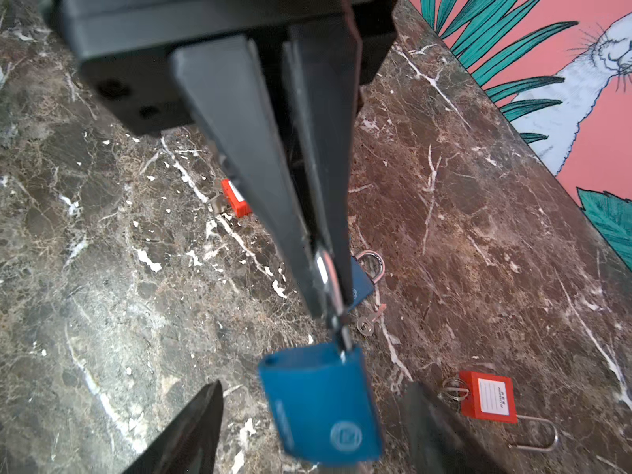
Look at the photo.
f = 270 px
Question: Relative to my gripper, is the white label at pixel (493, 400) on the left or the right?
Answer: Right.

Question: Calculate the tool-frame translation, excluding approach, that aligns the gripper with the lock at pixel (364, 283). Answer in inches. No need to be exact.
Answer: 2 in to the right; 3 in down.

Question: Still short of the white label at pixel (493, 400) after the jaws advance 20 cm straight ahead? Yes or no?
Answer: No.

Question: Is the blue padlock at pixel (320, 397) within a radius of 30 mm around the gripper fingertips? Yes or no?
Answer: Yes.

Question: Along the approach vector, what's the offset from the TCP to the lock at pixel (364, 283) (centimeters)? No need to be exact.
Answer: 17 cm.

